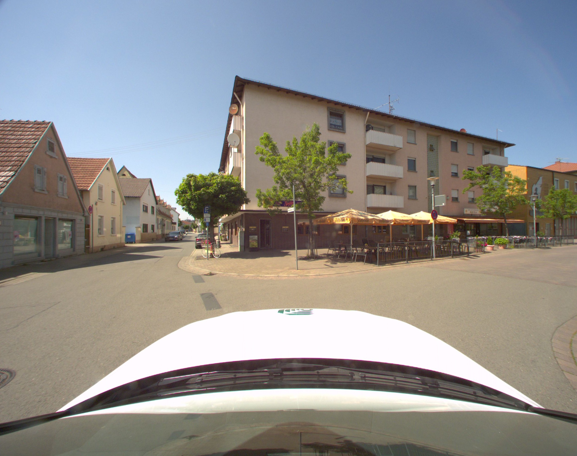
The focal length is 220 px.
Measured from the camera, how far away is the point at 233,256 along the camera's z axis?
13.0 m

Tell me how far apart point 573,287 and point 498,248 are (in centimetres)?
1402

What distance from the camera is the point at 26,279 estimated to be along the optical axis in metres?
7.99

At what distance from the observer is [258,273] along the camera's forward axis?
8277 millimetres

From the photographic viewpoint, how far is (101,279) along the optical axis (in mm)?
7372

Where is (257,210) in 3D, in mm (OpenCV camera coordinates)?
(-2465, -1089, 15183)

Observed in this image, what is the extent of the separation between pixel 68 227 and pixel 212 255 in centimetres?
956

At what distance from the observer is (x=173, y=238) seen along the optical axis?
32.1 meters

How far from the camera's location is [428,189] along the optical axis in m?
22.9

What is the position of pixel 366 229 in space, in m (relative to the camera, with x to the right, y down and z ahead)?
(6.69, 0.21, 19.42)

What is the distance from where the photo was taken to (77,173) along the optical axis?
16810 mm

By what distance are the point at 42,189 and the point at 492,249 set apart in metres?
28.3

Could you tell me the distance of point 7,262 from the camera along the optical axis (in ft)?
30.9

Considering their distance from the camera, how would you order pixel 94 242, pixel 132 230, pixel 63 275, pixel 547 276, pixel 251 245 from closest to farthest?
1. pixel 547 276
2. pixel 63 275
3. pixel 251 245
4. pixel 94 242
5. pixel 132 230

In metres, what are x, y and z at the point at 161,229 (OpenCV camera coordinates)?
(-27.05, 0.49, 44.52)

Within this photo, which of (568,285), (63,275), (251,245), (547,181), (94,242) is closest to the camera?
(568,285)

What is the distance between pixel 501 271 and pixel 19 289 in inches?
633

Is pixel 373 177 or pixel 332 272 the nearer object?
pixel 332 272

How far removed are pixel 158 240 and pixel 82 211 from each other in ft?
74.8

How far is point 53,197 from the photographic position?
1225 centimetres

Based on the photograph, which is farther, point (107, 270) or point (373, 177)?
point (373, 177)

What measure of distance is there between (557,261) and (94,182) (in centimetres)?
2873

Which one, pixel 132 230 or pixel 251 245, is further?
pixel 132 230
